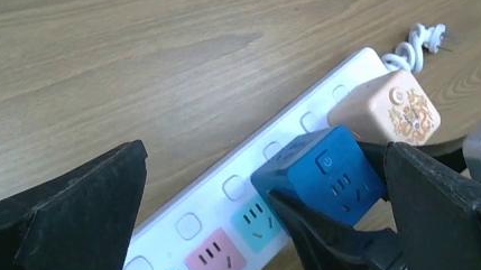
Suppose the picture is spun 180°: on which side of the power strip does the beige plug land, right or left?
left

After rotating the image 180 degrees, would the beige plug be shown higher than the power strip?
no

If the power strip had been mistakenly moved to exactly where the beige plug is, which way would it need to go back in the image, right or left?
left

